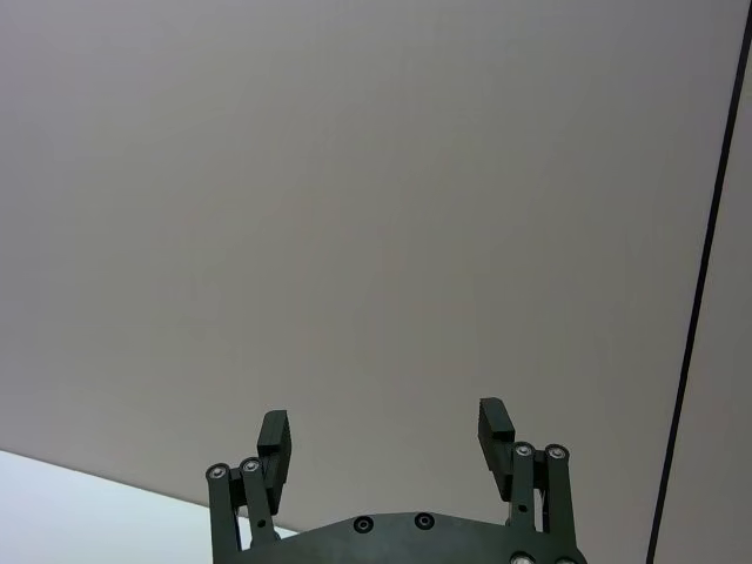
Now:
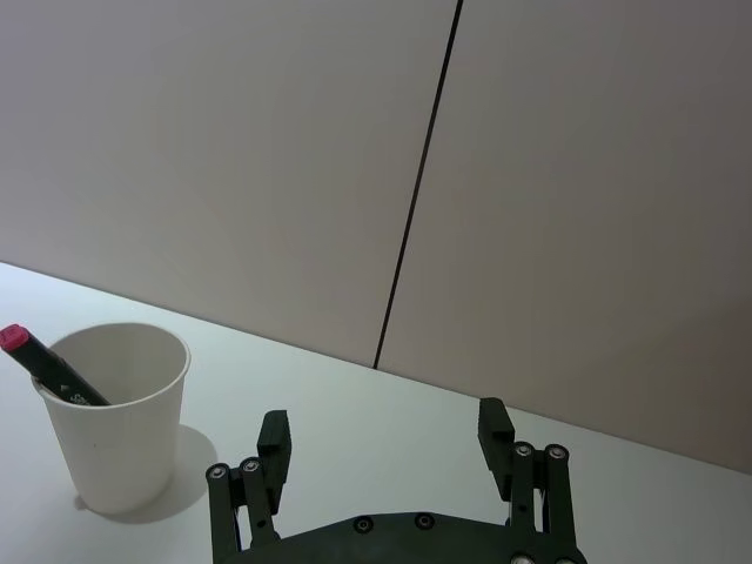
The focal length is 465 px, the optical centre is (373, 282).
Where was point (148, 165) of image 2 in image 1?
[299, 352]
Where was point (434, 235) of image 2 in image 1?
[727, 418]
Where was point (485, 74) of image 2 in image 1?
out of view
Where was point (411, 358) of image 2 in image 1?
out of view
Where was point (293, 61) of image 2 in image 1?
[495, 208]
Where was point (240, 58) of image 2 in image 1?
[423, 213]
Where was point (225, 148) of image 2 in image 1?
[401, 323]
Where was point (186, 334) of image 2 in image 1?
out of view
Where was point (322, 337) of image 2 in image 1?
out of view
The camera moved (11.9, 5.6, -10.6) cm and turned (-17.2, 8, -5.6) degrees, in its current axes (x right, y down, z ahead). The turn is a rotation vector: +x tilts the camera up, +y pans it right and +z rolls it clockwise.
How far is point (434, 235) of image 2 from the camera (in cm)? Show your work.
In image 1: (727, 418)
Lens distortion: small
With the camera's turn undone = (727, 418) rotated by (17.2, -8, 5.6) degrees = (614, 296)
Parallax in x = 614 - 434 = 180 px
Pixels from centre = 614 - 373 = 241 px
Depth = (focal length * move right - pixels from centre * move ahead) / parallax = (465 * 11.9 - 241 * (-10.6)) / 180 = (5533.5 - (-2554.6)) / 180 = 8088.1 / 180 = 44.9 cm
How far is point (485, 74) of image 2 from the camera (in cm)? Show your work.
In image 1: out of view, so can't triangulate
Estimated depth ~ 37.2 cm
